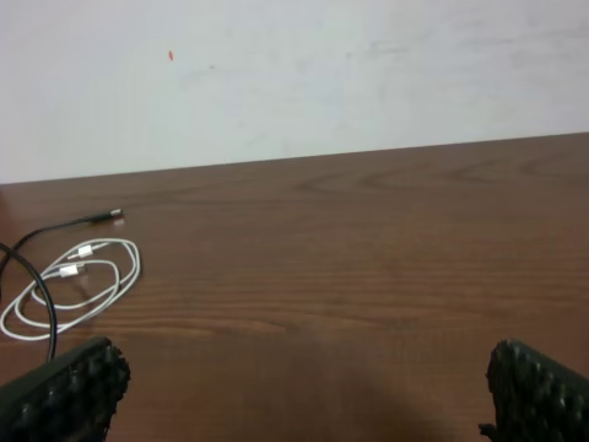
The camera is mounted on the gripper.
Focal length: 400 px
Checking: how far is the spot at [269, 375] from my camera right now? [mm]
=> 287 mm
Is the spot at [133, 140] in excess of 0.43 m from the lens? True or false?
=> true
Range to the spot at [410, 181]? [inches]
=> 19.9 in
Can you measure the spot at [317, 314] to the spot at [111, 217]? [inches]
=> 13.0 in
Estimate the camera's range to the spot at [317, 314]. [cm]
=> 33.2 cm
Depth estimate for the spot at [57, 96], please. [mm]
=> 583 mm
